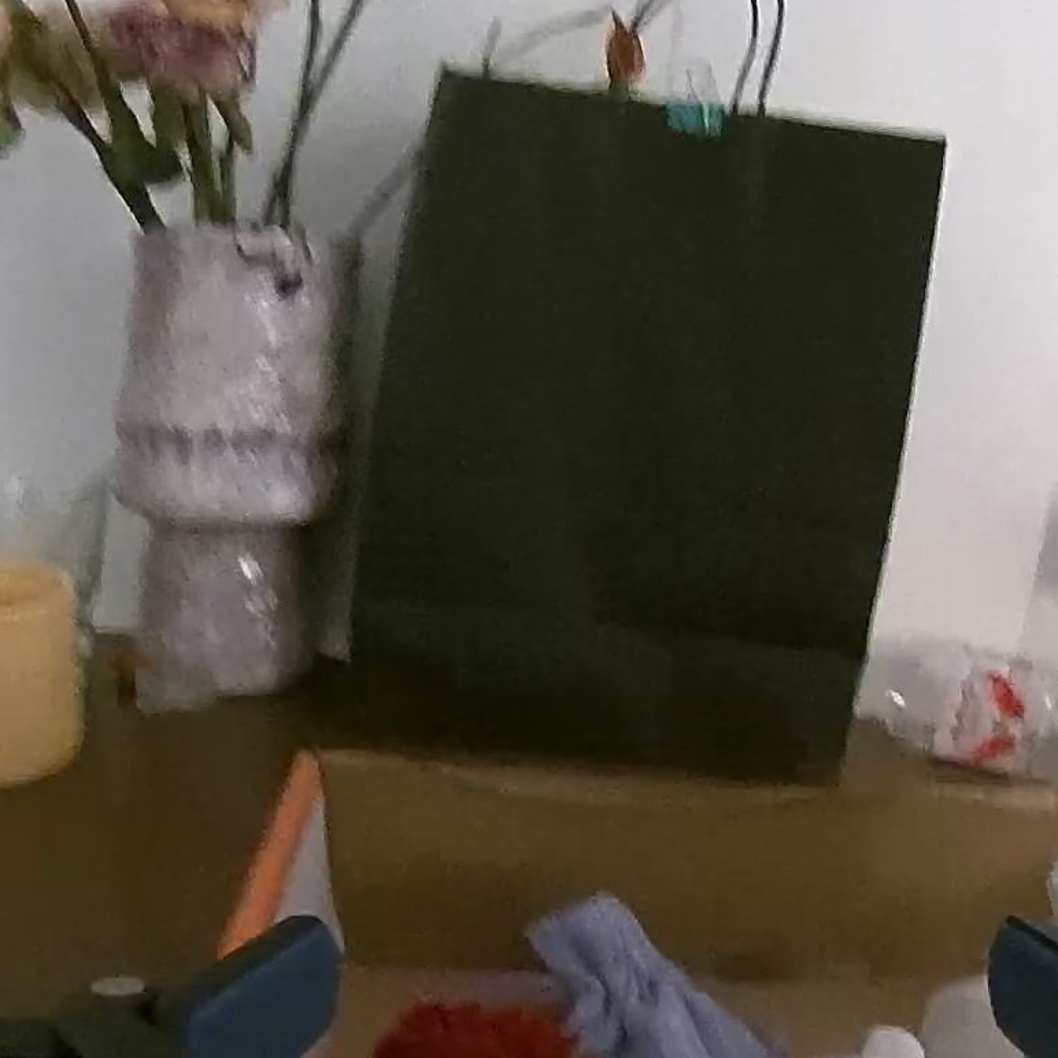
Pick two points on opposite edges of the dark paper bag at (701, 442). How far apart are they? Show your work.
Real span ~ 25.0 cm
Edge pixels: (378, 396), (898, 470)
Span in pixels = sqrt((898 - 378)**2 + (470 - 396)**2) = 525 px
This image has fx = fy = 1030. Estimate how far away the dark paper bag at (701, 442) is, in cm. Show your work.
Depth = focal length * real span / span in pixels = 1030 * 25.0 / 525 = 49.0 cm
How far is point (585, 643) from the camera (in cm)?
49.8
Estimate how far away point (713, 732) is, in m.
0.513
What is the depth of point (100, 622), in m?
0.561
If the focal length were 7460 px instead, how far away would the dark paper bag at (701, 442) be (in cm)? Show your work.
Depth = focal length * real span / span in pixels = 7460 * 25.0 / 525 = 355.2 cm
